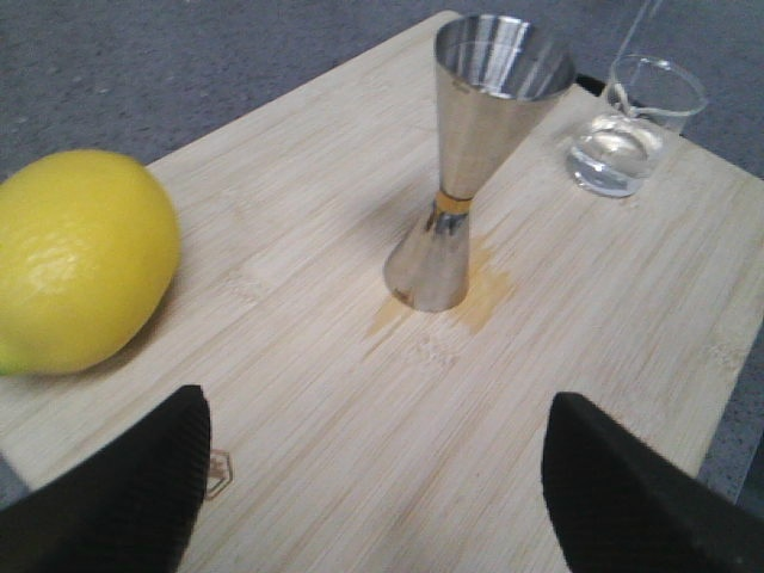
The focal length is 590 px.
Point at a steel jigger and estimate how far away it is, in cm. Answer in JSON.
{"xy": [503, 72], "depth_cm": 20.8}
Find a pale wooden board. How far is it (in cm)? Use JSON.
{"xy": [380, 426], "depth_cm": 22.2}
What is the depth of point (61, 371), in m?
0.198
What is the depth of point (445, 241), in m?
0.241
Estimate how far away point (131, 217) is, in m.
0.199
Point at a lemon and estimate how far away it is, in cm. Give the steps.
Position in the image: (88, 221)
Edges: (90, 149), (90, 365)
Span in pixels = 365 - 149 = 216 px
Actual span: about 7.5 cm
Distance from the camera = focal length * actual span / span in pixels = 590 * 7.5 / 216 = 20.5 cm
